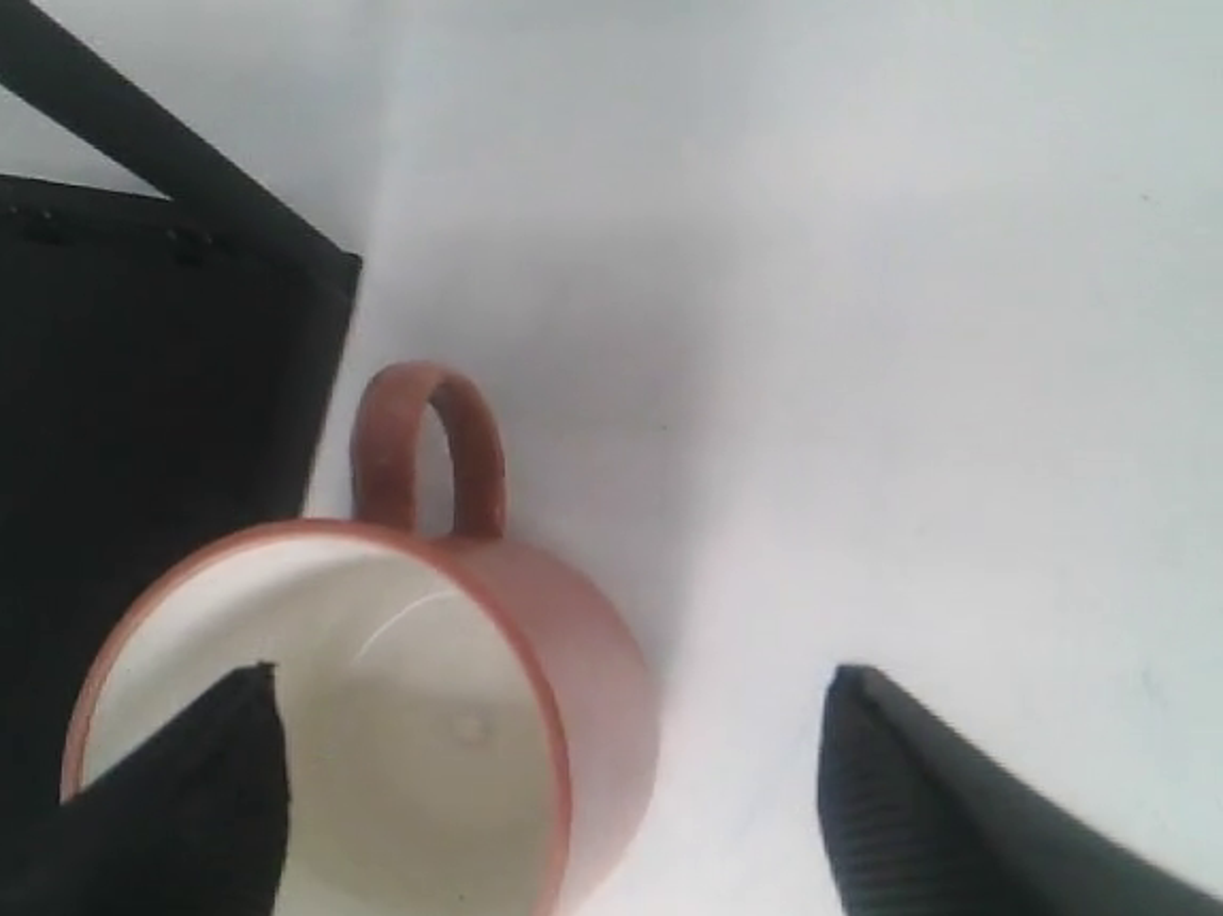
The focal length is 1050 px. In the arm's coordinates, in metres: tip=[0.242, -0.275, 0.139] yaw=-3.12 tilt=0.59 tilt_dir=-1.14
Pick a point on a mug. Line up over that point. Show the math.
Mug: at (595, 682)
Where the gripper would land: (685, 697)
Error right in the picture ~ -0.009 m
Error up in the picture ~ 0.005 m
Picture right, in the arm's axes = (cos(yaw), sin(yaw)) = (cos(-3.12), sin(-3.12)) = (-1.000, -0.022)
Picture up, in the arm's axes = (-sin(yaw), cos(yaw)) = (0.022, -1.000)
Move = error right * picture right + error up * picture up = -0.009 * (-1.000, -0.022) + 0.005 * (0.022, -1.000) = (0.009, -0.005) m
Target = tip + move = (0.242, -0.275) + (0.009, -0.005) = (0.251, -0.280) m
Length of the move = sqrt(0.009**2 + (-0.005)**2) = 0.010 m
Lined up already (within 0.02 m)? 0.010 < 0.02, so yes
